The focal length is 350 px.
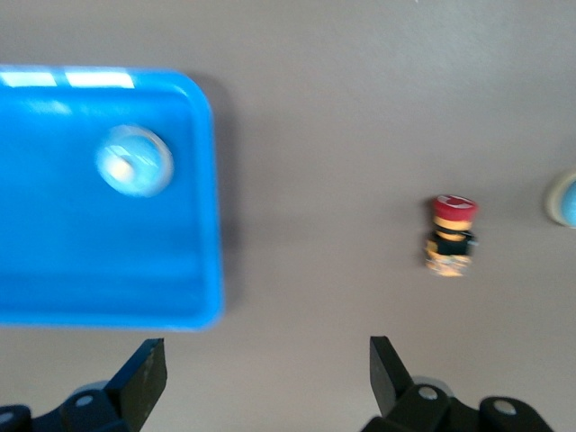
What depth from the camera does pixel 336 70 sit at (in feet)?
1.032

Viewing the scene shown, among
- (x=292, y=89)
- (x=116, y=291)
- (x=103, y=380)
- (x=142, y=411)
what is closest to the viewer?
(x=142, y=411)

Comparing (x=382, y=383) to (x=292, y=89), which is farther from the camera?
(x=292, y=89)

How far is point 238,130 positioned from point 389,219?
177mm

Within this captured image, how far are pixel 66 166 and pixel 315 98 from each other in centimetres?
25.9

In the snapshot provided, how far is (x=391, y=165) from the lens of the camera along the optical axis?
343mm

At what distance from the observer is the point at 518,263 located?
378 millimetres

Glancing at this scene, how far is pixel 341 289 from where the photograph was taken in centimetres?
39.4

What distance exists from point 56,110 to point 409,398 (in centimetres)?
37.9

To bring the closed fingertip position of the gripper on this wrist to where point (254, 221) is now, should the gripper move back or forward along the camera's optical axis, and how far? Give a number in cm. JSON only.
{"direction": "forward", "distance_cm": 20.4}

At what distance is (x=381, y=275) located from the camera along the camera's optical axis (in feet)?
1.267

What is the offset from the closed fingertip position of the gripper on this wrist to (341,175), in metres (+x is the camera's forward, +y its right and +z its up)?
(0.184, 0.062, 0.102)

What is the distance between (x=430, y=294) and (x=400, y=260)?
58 millimetres

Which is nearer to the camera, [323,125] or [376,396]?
[376,396]

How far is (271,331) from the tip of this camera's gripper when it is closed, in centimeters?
26.5

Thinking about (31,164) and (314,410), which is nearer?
(31,164)

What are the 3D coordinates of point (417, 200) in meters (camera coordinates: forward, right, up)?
(0.355, 0.130, 0.018)

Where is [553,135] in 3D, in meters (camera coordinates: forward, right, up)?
(0.330, 0.252, 0.079)

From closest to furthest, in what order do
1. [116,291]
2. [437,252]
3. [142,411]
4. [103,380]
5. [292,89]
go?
1. [142,411]
2. [292,89]
3. [437,252]
4. [116,291]
5. [103,380]

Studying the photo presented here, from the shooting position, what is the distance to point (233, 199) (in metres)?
0.360

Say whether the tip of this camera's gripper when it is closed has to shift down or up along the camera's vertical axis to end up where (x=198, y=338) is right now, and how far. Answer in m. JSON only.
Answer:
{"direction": "down", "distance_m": 0.088}

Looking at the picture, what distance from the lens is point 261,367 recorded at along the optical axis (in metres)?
0.436

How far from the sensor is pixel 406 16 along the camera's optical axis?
0.979 ft

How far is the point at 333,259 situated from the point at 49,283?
326 mm

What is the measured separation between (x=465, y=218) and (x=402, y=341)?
177mm

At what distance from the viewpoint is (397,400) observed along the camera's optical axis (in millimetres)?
110

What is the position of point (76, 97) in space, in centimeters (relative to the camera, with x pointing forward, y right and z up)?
(32.5, -20.1, 11.3)
